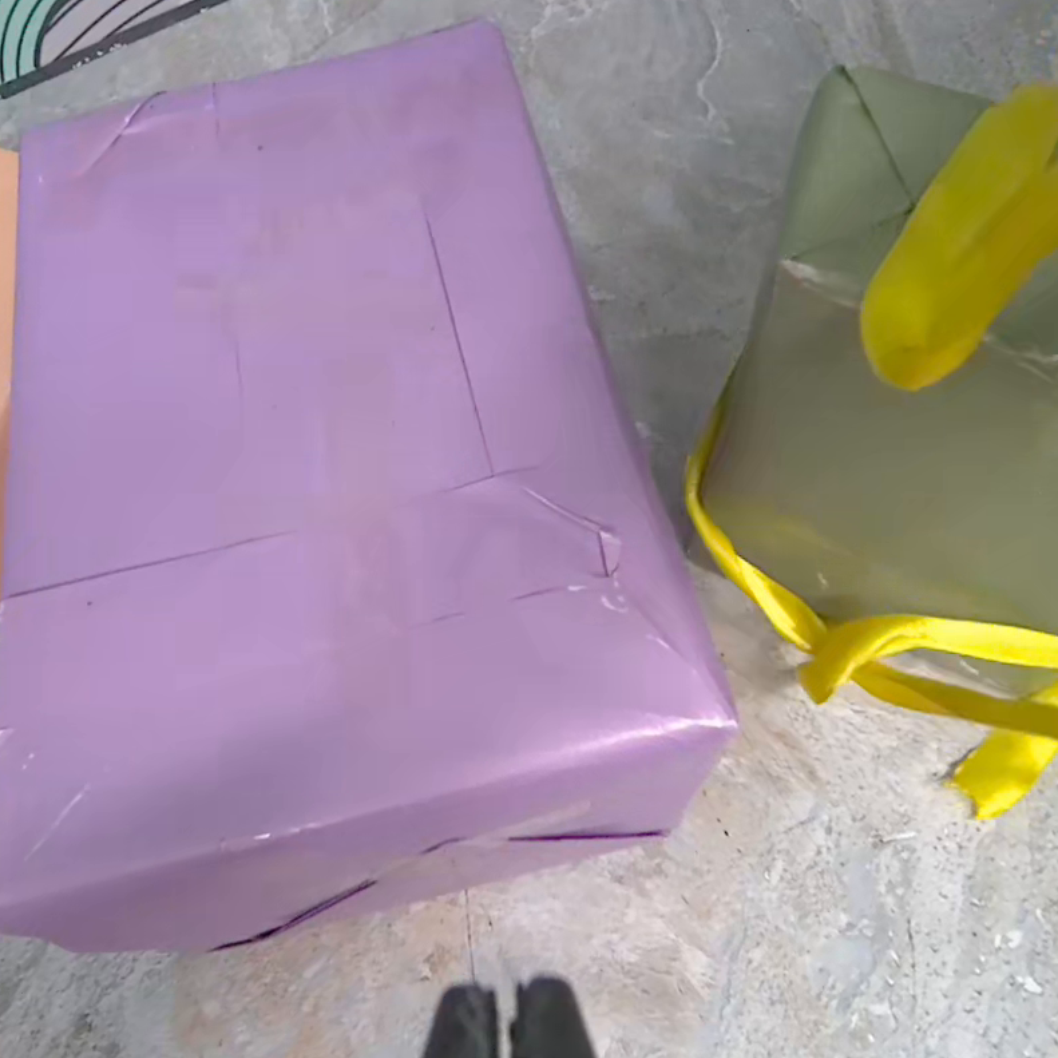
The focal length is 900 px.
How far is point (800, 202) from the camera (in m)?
0.202
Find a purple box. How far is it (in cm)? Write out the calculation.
Location: (361, 674)
Opposite edges: (5, 568), (622, 415)
Apparent size = sqrt((622 - 5)**2 + (568 - 415)**2) = 636 px
Real size ~ 16.0 cm
Distance from the camera = focal length * real size / apparent size = 900 * 16.0 / 636 = 22.6 cm
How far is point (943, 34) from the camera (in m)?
0.477
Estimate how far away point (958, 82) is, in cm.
46.2
